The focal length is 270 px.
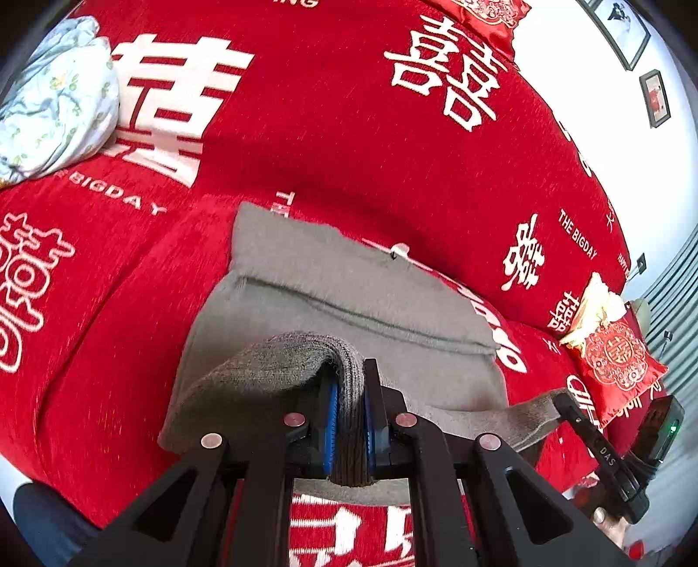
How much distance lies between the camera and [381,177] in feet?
1.38

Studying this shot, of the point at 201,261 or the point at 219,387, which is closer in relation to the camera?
the point at 219,387

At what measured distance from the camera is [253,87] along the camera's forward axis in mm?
333

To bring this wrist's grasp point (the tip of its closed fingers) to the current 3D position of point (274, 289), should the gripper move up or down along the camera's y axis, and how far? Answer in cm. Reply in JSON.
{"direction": "up", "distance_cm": 4.3}

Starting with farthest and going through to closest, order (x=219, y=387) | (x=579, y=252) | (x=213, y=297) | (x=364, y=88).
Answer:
(x=579, y=252), (x=364, y=88), (x=213, y=297), (x=219, y=387)

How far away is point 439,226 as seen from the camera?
1.567 ft

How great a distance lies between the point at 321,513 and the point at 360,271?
1.008 ft

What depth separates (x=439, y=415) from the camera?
202 millimetres

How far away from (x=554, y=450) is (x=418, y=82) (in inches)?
28.67

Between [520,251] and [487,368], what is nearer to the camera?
[487,368]

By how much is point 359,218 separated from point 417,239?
0.12 m

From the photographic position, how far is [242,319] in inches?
8.61

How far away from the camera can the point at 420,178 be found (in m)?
0.43

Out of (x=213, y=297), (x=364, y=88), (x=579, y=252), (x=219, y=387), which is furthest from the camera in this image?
(x=579, y=252)

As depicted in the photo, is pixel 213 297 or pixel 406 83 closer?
pixel 213 297

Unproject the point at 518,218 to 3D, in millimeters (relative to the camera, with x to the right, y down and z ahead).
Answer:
(389, -185, 519)

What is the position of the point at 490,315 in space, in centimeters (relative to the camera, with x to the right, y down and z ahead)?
(32.2, 4.1, 56.6)

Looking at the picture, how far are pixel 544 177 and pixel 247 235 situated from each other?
2.207ft

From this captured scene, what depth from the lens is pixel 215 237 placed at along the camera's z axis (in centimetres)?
30.3

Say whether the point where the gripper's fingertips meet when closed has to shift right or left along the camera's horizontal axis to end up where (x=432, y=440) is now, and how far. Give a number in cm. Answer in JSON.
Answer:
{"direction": "right", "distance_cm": 2.3}

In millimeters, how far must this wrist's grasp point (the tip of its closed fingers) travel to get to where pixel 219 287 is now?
153

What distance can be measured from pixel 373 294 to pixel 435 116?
0.35m

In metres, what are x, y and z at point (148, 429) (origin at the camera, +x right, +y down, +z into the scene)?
(-0.143, 0.093, 0.131)

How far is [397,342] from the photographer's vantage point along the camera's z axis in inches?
12.06

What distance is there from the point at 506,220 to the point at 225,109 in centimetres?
60.5

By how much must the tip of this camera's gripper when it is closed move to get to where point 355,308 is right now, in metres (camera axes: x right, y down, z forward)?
(0.005, -0.023, 0.166)

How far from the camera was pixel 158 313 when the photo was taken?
192 mm
